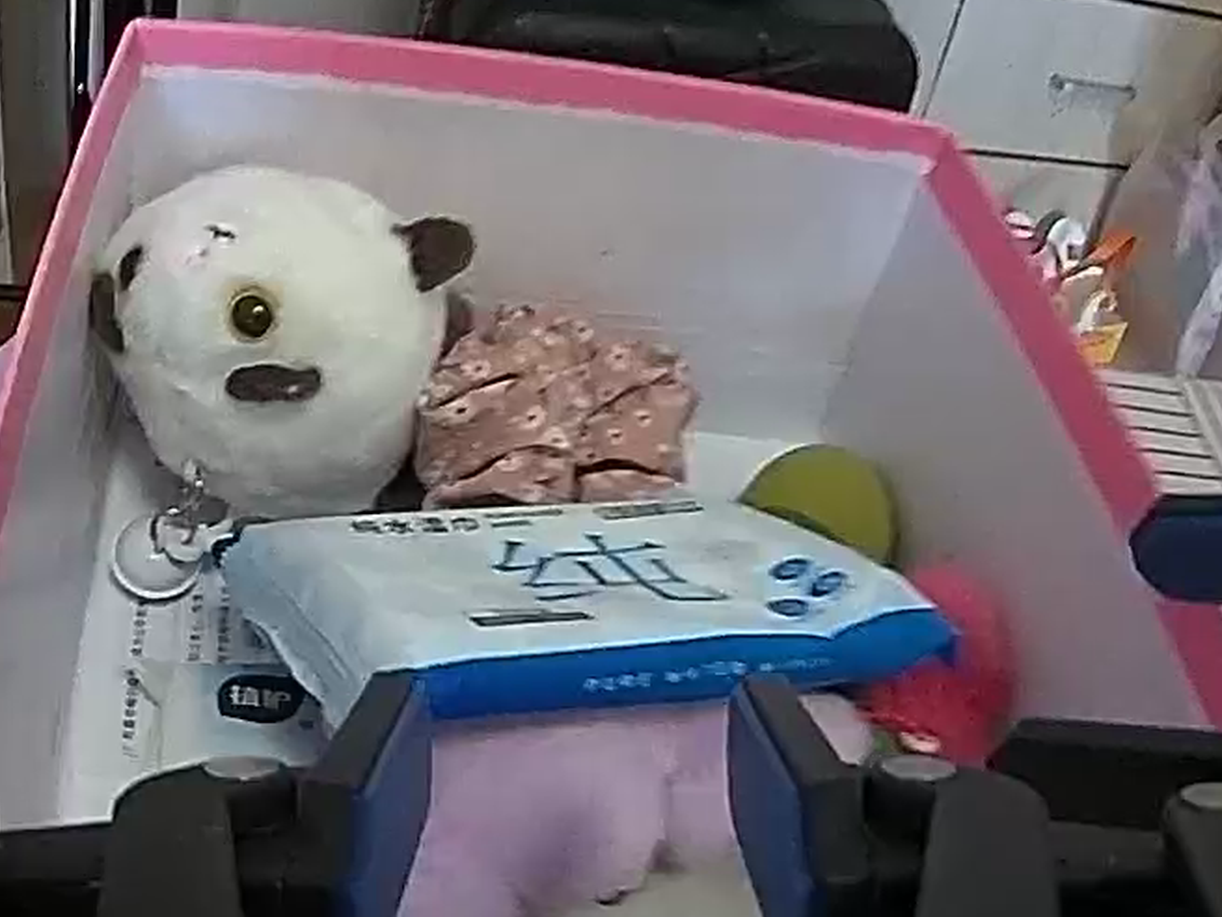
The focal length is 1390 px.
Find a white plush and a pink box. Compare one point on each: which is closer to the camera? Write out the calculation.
White plush: pixel (263, 355), depth ≈ 27.5 cm
Pink box: pixel (524, 84), depth ≈ 31.9 cm
Depths: 27.5 < 31.9
Answer: white plush
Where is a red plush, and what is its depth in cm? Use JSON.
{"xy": [952, 671], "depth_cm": 27.3}
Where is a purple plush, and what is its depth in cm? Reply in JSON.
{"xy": [543, 839], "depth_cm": 22.8}
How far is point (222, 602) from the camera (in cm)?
31.1
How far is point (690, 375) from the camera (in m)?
0.376
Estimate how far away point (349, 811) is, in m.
0.114
